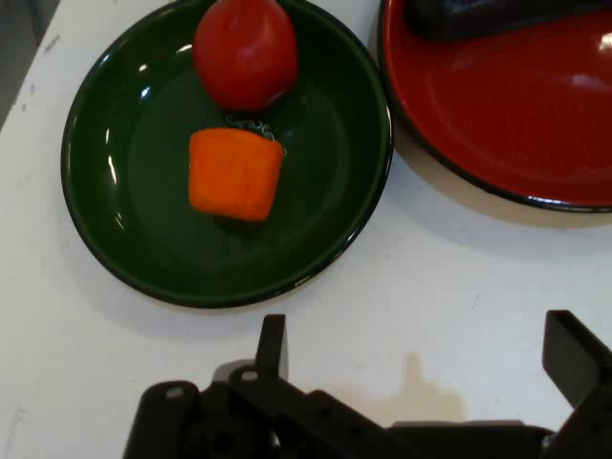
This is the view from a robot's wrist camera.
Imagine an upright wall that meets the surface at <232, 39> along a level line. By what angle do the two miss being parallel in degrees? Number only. 78
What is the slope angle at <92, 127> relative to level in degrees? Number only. 50
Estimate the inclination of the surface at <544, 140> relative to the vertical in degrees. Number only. 89
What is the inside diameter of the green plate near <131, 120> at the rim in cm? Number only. 21.5
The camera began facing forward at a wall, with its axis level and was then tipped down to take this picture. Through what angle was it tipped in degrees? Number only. 73
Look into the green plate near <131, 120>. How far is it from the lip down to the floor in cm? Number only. 3.1
